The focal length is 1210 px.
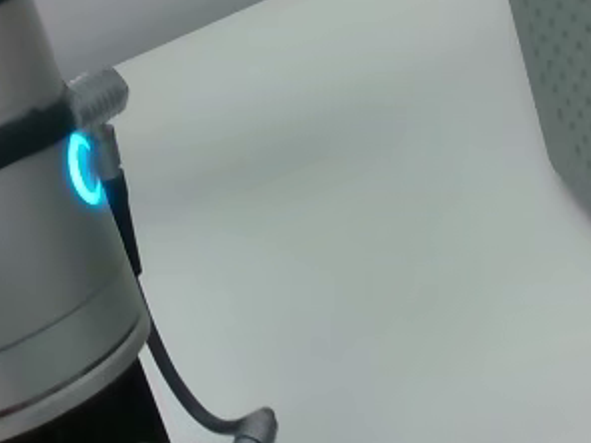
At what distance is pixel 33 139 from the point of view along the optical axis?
0.216 meters

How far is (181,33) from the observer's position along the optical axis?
0.719m

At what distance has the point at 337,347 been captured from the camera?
0.436m

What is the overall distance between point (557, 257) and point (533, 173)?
54 mm

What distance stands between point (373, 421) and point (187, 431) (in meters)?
0.069

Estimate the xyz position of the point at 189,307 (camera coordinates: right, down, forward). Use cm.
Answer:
(-4.2, 3.5, 48.3)

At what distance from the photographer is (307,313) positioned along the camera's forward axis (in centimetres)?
45.7

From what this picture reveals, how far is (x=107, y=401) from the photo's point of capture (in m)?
0.232

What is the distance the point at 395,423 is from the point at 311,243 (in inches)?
4.41

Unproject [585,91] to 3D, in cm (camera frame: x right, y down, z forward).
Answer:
(9.0, -4.0, 38.1)

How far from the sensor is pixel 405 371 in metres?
0.416

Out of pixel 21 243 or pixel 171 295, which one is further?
pixel 171 295

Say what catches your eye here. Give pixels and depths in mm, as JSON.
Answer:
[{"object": "white table", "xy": [365, 233], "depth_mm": 485}]

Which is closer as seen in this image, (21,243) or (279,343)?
(21,243)

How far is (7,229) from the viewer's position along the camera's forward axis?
0.702 ft

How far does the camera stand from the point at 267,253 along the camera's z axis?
19.50 inches

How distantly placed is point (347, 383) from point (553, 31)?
13.6 centimetres

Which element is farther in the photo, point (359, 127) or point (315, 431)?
point (359, 127)
